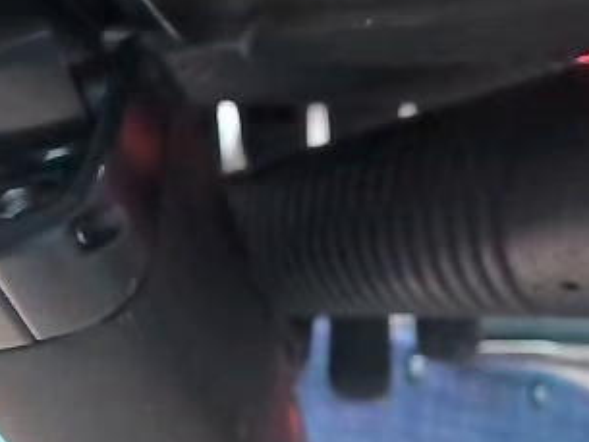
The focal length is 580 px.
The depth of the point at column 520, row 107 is 74 mm.
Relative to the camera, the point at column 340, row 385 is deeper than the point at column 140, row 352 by 62 mm.
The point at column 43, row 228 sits 63 mm from the camera.
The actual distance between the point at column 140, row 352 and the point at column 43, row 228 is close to 19 mm.
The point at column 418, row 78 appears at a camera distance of 82 mm.
